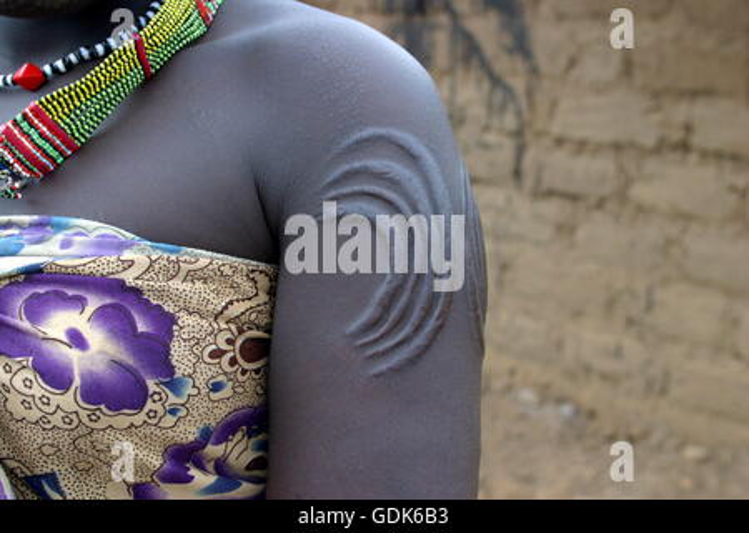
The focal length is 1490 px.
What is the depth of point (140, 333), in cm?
119.0
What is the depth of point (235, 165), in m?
1.185
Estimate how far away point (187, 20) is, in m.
1.227
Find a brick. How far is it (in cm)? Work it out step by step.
Location: (606, 119)
Opposite edges: (555, 115), (656, 124)
Size in the image = sqrt((656 - 555)^2 + (124 - 115)^2) = 101 px
Actual size ≈ 20.0 cm
Depth = focal length * actual size / size in the image = 1490 * 20.0 / 101 = 295.0 cm
